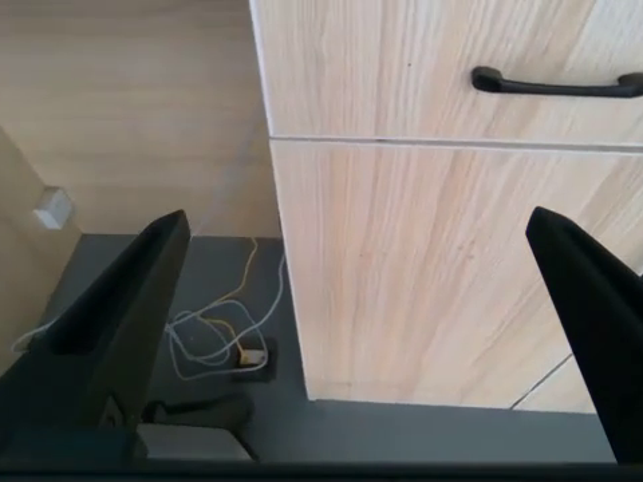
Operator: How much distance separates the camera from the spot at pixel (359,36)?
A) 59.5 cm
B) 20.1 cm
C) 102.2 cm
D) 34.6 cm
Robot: D)
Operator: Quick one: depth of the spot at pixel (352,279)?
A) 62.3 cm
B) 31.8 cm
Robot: A)
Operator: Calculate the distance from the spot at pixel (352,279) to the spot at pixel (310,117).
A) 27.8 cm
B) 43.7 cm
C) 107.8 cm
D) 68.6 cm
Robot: A)
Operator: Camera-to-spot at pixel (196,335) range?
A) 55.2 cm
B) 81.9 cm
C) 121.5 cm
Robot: C)
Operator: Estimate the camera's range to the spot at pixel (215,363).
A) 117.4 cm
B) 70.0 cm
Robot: A)
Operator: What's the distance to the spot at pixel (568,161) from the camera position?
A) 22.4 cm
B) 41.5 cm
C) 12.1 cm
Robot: B)
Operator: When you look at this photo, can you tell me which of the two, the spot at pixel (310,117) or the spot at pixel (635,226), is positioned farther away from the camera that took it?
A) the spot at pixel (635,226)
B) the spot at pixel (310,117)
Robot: A)
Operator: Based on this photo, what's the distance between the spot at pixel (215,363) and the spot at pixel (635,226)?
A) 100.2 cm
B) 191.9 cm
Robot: A)
